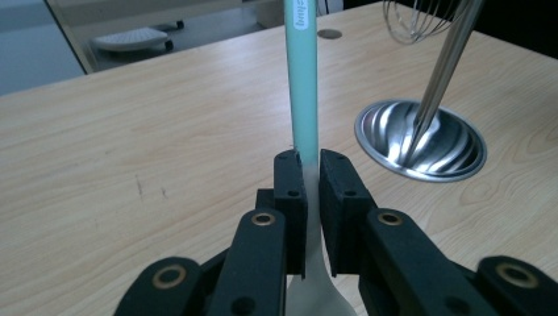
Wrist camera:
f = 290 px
pixel <315, 262> depth (from camera)	10.3 cm
pixel <157, 74> or pixel <113, 41> in front	Pixel <157, 74>
camera range gap pixel <498, 177> over pixel <284, 158>	19.4 cm
Euclidean pixel <315, 262>–pixel <498, 177>	28.8 cm
measured depth of pixel <29, 188>	29.0 cm
